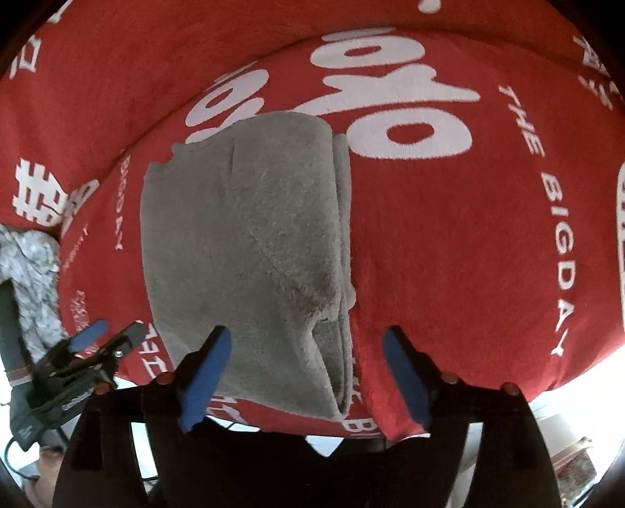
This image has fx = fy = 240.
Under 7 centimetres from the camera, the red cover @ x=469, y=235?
No.
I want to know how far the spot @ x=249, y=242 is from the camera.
Maybe 18.1 centimetres.
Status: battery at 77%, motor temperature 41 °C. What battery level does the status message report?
The battery level is 77%.
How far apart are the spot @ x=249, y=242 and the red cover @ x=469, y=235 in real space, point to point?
Best guess: 18.2 centimetres.
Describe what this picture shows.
A folded grey cloth lies on red fabric printed with white lettering, with dark gripper fingers with blue pads at the bottom of the view.
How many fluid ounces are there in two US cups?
16 fluid ounces
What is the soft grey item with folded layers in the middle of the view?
A folded grey cloth
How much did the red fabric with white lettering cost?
Can't tell from the photo
